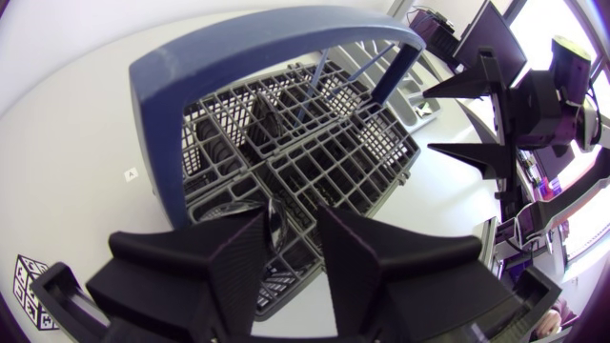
Query: Let me know the depth of the surface at <416, 74>. Use metres. Round it.
Result: 0.54
Query: Let me know the depth of the surface at <120, 182>. Use metres. Round it.
Result: 0.19
Query: Let me know the depth of the surface at <439, 218>. Use metres. Round it.
Result: 0.32
